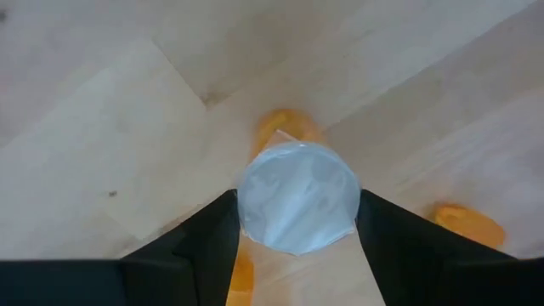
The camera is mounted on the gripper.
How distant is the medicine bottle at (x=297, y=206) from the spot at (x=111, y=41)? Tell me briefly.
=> Going straight from the spot at (x=111, y=41) to the medicine bottle at (x=297, y=206) covers 120 millimetres.
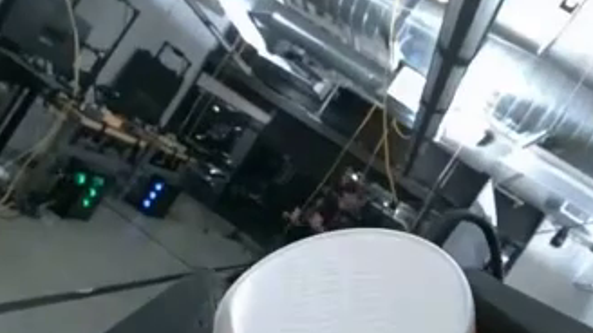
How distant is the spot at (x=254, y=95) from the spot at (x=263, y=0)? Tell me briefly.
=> Going straight from the spot at (x=263, y=0) to the spot at (x=254, y=95) covers 873 millimetres.
